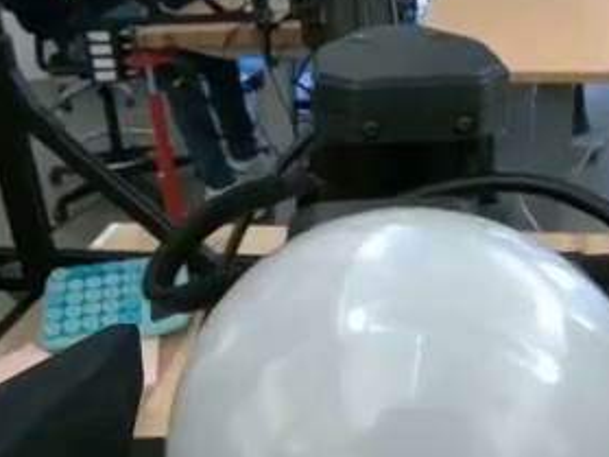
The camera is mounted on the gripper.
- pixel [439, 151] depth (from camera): 209 millimeters.
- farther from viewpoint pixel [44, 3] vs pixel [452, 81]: Pixel [44, 3].
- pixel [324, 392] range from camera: 76 millimeters.
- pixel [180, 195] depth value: 2759 millimeters.
